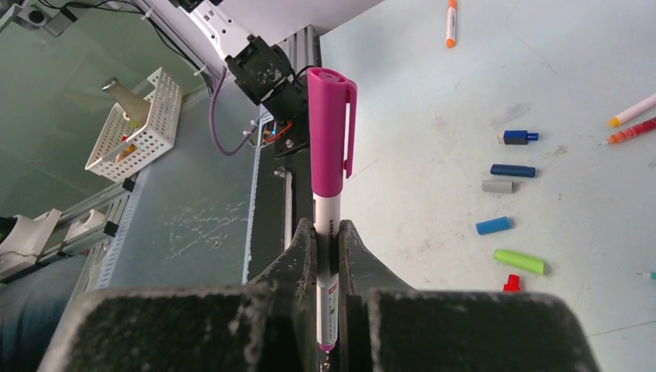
- What's the distance to the surface at column 494, row 220 from the camera position? Give it in cm. Leave out the unit.
= 33
- Estimate the distance from the camera to the surface at column 49, row 22. Give it in cm. Leave out the unit.
= 74
- Tell me how much more distant the surface at column 82, row 273 is than the surface at column 384, row 90. Give it in cm. Leave out the unit.
= 16
- Find the distance between the surface at column 494, row 220 and the surface at column 384, row 90. Give it in cm. Leave out the unit.
= 29
